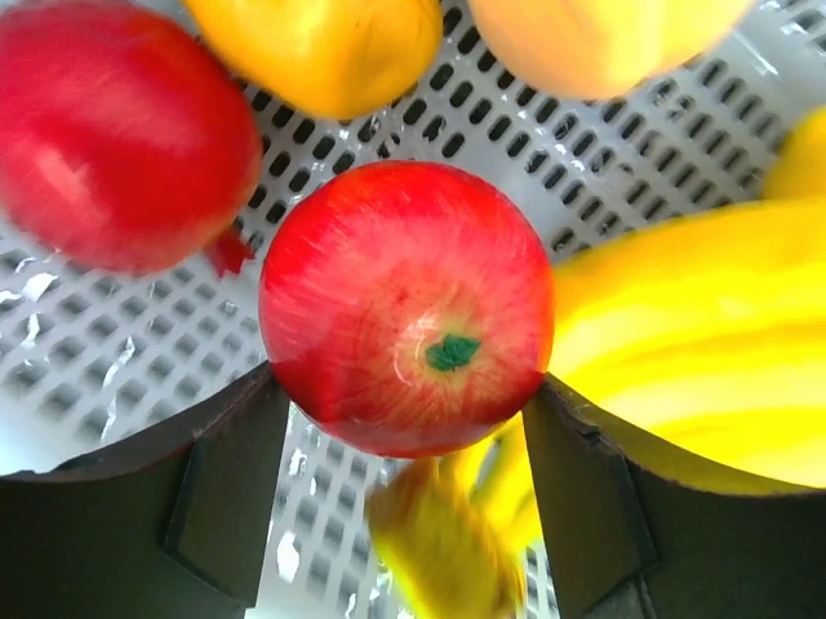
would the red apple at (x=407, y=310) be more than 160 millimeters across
no
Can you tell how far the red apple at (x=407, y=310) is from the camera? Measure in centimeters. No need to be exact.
10
